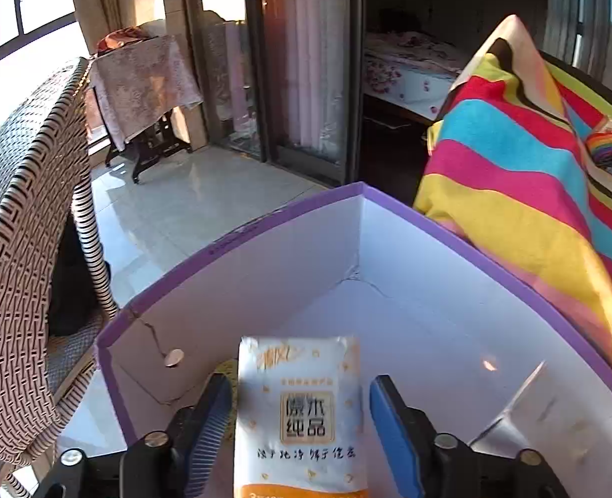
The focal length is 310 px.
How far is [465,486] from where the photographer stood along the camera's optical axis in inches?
1.89

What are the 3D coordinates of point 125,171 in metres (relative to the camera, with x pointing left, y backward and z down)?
(1.046, -1.554, -0.494)

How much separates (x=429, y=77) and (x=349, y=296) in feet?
4.75

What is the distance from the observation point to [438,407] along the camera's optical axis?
20.9cm

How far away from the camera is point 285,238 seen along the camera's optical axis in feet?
0.80

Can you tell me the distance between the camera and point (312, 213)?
0.25m

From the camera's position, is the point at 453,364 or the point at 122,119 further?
the point at 122,119

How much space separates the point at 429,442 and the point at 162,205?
139.2cm

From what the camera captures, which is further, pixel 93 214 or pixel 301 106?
pixel 301 106

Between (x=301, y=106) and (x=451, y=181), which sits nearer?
(x=451, y=181)

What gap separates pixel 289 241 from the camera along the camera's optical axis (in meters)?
0.25

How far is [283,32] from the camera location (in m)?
1.06

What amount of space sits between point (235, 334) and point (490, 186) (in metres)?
0.23

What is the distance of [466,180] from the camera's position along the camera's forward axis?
0.647ft

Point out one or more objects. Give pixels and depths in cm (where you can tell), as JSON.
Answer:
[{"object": "wicker chair", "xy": [20, 263]}, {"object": "striped cloth", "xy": [554, 214], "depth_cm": 15.0}, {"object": "open purple-rimmed box", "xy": [255, 226], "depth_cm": 22.7}, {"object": "rainbow roll", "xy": [606, 151]}]

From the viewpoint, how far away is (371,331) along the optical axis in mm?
274

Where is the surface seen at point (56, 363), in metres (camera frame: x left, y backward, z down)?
(0.334, -0.287, 0.136)

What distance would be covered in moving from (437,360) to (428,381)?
23 mm
